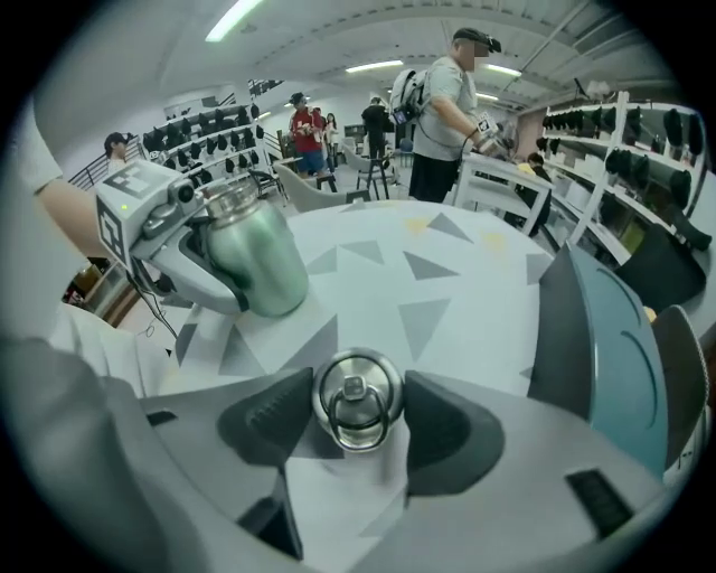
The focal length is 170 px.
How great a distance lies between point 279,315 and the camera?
0.163 meters

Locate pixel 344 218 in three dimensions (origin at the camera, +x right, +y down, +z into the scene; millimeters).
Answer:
(-37, -133, 313)

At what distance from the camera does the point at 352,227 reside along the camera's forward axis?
0.933ft

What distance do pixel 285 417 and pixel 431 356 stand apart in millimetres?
115

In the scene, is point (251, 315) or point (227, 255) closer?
point (227, 255)

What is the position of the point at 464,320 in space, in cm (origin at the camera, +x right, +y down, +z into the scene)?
(10.0, 3.3, 14.8)

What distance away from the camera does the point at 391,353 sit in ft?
0.445

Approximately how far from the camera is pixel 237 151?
6.225 ft

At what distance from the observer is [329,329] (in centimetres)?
15.4

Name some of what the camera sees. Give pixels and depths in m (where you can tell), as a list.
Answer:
- lid (358, 400)
- cup (252, 264): 0.115 m

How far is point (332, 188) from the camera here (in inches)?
42.16

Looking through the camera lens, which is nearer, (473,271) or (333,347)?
(333,347)

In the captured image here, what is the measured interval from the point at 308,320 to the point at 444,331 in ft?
0.433

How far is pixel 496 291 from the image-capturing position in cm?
16.7

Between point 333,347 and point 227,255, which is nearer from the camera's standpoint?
point 227,255

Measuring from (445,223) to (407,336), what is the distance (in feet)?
0.782

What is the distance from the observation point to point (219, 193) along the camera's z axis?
85mm

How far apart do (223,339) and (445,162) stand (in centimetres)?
136.7
